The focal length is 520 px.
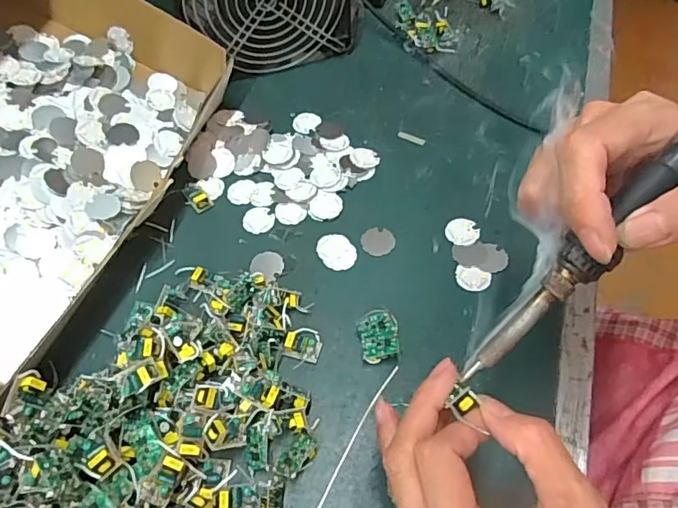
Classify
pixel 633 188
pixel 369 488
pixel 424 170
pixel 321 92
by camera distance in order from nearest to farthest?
pixel 633 188
pixel 369 488
pixel 424 170
pixel 321 92

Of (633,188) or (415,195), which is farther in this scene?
(415,195)

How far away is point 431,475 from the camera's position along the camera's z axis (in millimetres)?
210

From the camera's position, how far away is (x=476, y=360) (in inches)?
9.28

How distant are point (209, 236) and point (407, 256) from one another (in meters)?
0.151

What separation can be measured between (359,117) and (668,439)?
0.342m

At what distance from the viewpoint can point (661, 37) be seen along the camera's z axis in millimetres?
1815

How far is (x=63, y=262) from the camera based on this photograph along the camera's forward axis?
36.6cm

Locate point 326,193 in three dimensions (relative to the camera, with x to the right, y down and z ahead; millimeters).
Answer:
(-10, -48, 414)

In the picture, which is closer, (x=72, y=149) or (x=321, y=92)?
(x=72, y=149)

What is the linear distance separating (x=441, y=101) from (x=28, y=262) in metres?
0.356

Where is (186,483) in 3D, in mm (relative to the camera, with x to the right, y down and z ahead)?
(-86, 130, 294)

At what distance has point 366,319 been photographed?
341mm

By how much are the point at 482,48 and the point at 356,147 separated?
178mm

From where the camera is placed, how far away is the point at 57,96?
42.6 cm

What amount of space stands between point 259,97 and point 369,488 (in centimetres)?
34.6

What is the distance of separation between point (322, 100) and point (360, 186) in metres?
0.108

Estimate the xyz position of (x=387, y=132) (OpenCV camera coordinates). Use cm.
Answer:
(4.2, -10.5, 45.2)

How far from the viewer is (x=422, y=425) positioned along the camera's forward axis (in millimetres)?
231

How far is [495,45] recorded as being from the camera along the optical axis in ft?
1.674

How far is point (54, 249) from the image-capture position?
0.367 meters

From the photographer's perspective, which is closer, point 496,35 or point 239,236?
point 239,236

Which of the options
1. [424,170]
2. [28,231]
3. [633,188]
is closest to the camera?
[633,188]
